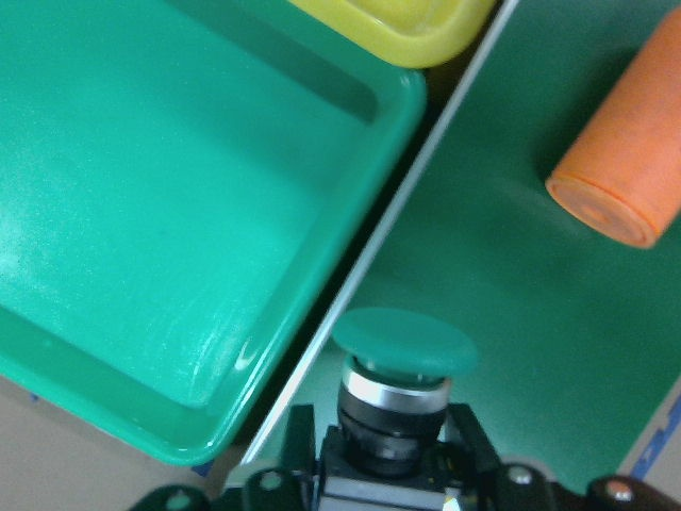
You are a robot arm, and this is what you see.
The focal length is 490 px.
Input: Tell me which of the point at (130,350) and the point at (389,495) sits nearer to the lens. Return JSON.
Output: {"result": "point at (389,495)"}
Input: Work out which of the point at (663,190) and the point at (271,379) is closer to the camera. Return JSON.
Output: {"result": "point at (663,190)"}
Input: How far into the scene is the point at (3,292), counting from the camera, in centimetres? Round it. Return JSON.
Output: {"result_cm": 27}
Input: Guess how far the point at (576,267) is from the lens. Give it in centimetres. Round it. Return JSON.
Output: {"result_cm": 21}
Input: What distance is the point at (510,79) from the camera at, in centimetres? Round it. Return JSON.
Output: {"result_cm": 21}
